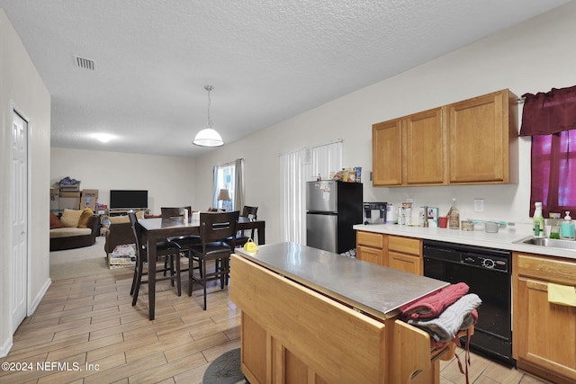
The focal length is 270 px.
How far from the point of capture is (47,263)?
3609 millimetres

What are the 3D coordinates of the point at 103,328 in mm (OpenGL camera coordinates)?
(-1718, -1271, -2486)

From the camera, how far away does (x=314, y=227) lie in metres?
3.40

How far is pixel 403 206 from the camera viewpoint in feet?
9.60

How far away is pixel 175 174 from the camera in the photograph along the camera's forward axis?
959cm

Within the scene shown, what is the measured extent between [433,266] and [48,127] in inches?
192

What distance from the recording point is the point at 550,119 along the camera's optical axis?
2.05 metres

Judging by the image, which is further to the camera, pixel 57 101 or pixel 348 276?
pixel 57 101

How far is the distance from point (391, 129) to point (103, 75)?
3.43 m

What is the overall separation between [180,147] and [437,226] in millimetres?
7140

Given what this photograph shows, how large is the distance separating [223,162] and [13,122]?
5331 millimetres

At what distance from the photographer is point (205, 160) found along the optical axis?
899 centimetres

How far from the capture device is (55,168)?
7781 mm

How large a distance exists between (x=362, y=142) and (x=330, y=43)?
140 cm

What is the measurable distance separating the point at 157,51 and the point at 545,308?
3.75 meters

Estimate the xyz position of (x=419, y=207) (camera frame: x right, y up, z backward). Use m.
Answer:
(1.45, -0.17, -2.94)

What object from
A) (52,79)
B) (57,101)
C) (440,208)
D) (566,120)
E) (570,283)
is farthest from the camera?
(57,101)

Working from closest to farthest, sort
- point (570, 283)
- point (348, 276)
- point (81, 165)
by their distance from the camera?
1. point (348, 276)
2. point (570, 283)
3. point (81, 165)

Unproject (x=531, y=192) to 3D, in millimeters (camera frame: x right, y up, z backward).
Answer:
(1988, 0, -2186)

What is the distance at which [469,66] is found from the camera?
259 cm

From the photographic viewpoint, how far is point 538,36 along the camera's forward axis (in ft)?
7.15

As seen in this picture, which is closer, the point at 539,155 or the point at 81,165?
the point at 539,155

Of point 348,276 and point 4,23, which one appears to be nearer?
point 348,276
